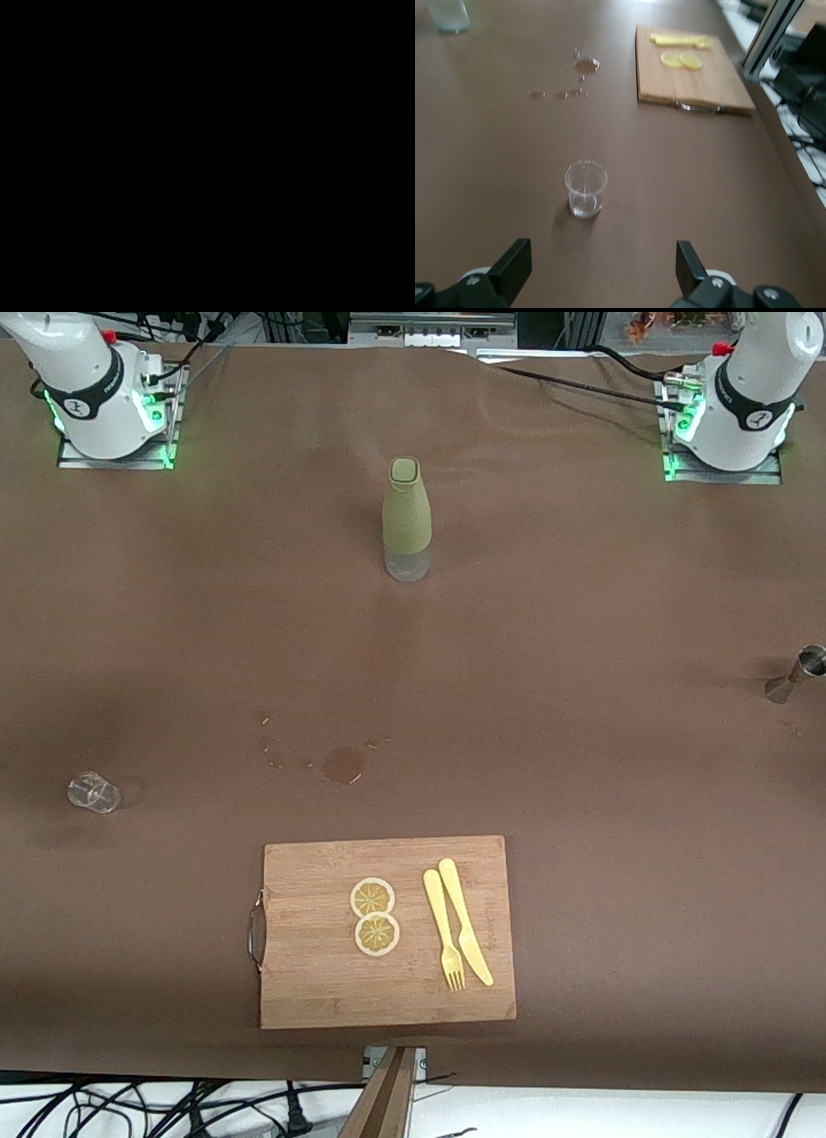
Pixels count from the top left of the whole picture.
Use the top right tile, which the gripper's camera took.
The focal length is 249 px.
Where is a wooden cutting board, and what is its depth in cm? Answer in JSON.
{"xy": [717, 86], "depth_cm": 53.4}
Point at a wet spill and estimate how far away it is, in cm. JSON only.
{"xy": [586, 65], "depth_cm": 55.2}
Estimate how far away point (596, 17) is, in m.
0.737
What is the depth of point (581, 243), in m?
0.292
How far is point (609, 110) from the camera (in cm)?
46.0
